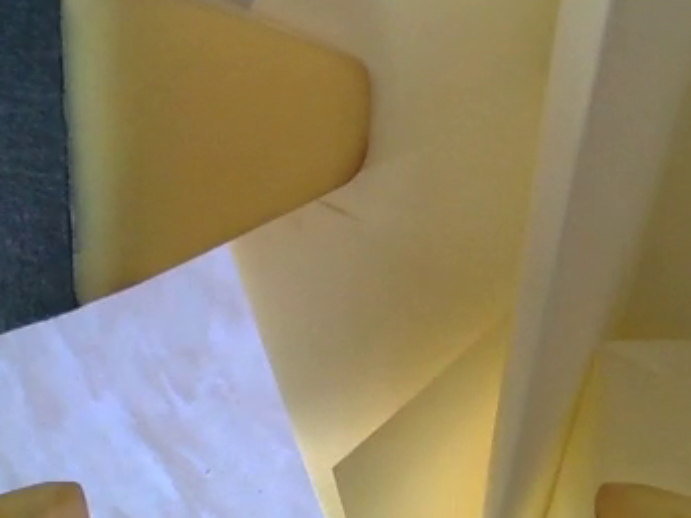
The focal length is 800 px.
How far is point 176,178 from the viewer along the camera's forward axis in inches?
3.17

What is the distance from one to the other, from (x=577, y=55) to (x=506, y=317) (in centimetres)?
4.0

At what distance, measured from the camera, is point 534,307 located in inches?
4.43

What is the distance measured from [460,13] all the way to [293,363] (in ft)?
0.244

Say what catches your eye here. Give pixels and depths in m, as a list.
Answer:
- plane [498, 35]: 0.116 m

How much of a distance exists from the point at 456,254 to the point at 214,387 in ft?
0.237

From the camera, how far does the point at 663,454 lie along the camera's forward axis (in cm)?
11.0

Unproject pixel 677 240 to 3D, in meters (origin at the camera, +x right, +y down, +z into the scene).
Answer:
(0.045, -0.002, 0.107)

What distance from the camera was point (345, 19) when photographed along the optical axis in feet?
0.440

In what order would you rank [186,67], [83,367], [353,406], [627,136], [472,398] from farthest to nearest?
[83,367] > [353,406] > [472,398] > [627,136] > [186,67]

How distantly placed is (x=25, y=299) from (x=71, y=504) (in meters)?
0.024

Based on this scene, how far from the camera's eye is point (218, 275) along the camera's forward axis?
168 mm

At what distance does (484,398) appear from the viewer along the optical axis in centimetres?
12.5

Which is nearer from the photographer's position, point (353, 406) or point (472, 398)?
point (472, 398)

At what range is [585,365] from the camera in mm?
114

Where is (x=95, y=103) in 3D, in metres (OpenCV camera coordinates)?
(-0.024, -0.015, 0.074)

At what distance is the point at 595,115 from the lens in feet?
0.343

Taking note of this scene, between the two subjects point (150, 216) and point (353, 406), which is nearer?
point (150, 216)
